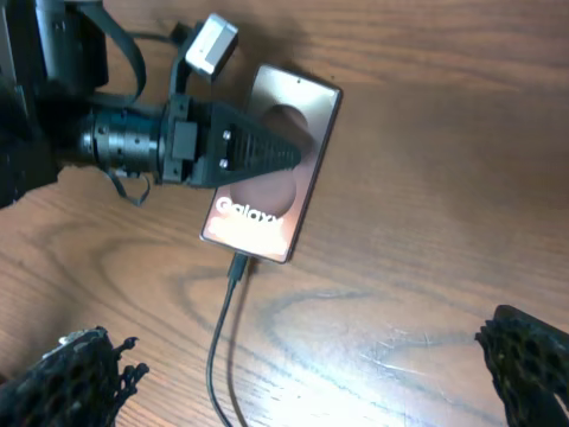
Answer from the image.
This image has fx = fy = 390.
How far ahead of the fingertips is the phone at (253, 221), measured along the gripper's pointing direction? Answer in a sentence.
The axial distance from the jaws to the phone at (253, 221) is 23.1 centimetres.
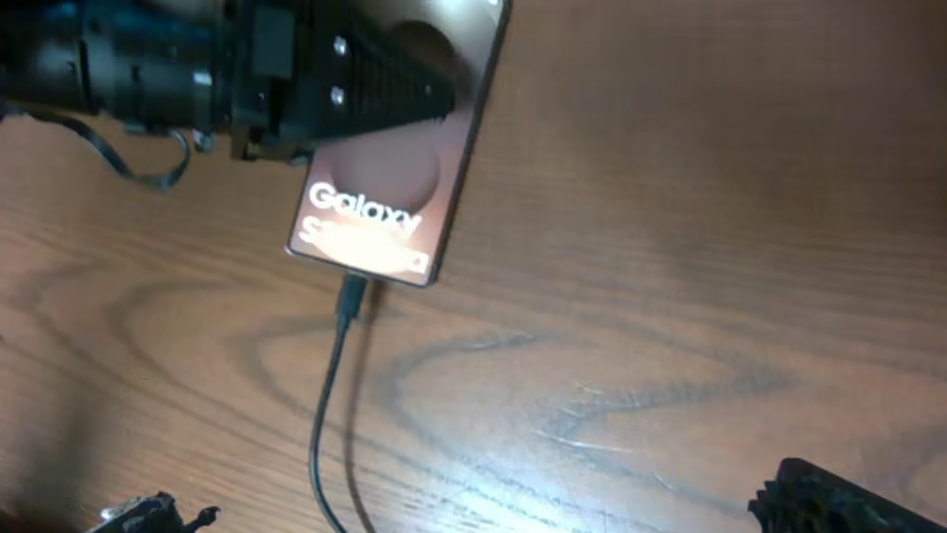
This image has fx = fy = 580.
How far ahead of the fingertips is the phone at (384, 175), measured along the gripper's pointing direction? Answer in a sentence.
The axial distance from the jaws to the phone at (384, 175) is 23.4 centimetres.
